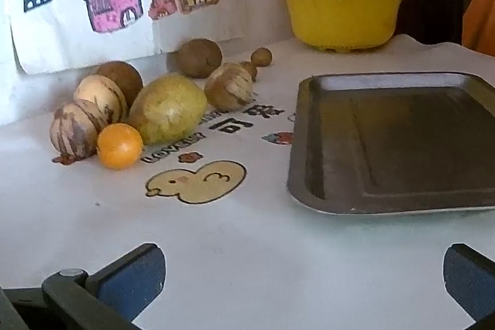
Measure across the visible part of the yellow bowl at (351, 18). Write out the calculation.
Physical span ≈ 16.5 cm
Endpoints: (290, 17), (396, 20)
Span in pixels = √((396 - 290)² + (20 - 17)²) = 106 px
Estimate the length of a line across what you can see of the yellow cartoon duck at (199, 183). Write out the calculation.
Physical span ≈ 6.8 cm
Endpoints: (146, 194), (245, 175)
Span in pixels = √((245 - 146)² + (194 - 175)²) = 101 px
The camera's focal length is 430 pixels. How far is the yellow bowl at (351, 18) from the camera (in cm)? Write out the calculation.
Distance from the camera = focal length · physical span / span in pixels = 430 · 16.5 / 106 = 66.9 cm
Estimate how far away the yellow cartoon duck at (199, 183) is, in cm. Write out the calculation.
Distance from the camera = focal length · physical span / span in pixels = 430 · 6.8 / 101 = 29.0 cm
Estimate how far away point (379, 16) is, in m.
0.63
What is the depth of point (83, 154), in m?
0.31
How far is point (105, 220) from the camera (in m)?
0.24
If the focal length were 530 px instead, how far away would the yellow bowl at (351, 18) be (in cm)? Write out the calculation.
Distance from the camera = focal length · physical span / span in pixels = 530 · 16.5 / 106 = 82.5 cm
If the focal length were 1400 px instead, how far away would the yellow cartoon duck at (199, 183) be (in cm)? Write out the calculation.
Distance from the camera = focal length · physical span / span in pixels = 1400 · 6.8 / 101 = 94.3 cm
